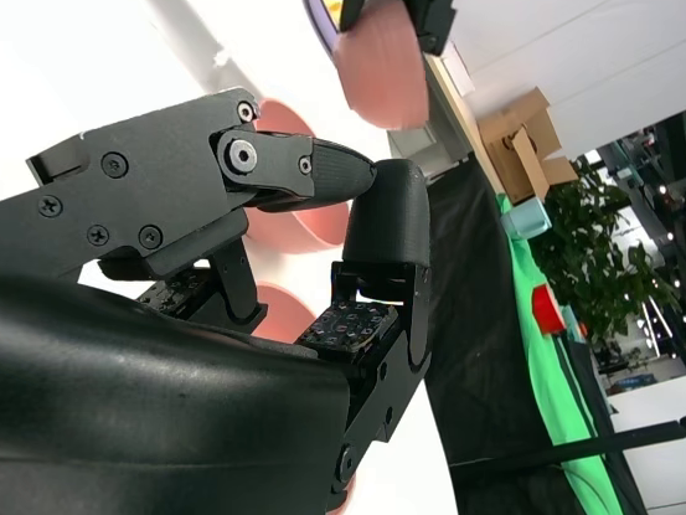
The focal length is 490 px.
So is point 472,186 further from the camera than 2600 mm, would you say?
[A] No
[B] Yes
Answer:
A
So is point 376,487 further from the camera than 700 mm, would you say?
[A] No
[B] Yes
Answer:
A
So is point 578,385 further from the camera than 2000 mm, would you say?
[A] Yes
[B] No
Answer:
B
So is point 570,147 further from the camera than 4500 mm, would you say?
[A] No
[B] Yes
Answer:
A
